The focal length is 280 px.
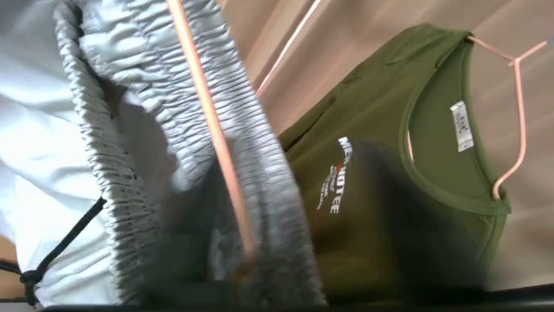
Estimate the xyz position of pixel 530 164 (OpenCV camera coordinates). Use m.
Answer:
(0.482, 0.016, 0.524)

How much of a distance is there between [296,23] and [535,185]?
23.43 inches

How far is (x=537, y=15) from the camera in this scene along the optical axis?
16.90 inches

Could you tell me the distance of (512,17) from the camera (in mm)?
445

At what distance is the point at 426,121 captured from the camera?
348 millimetres

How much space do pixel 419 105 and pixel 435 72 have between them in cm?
4.7

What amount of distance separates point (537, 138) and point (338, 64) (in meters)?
0.406

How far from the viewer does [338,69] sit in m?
0.672

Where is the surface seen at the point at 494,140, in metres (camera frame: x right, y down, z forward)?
(0.427, -0.029, 0.540)

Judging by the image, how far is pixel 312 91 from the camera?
29.43 inches

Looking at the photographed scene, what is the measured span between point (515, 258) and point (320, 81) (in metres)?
0.621

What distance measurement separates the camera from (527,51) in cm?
45.5

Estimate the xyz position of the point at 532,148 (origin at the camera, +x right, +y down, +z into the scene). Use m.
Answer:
(0.474, -0.013, 0.510)

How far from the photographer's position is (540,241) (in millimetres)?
594

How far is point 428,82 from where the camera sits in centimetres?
37.3

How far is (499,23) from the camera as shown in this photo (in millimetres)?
458

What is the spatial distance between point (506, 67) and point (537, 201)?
279 mm
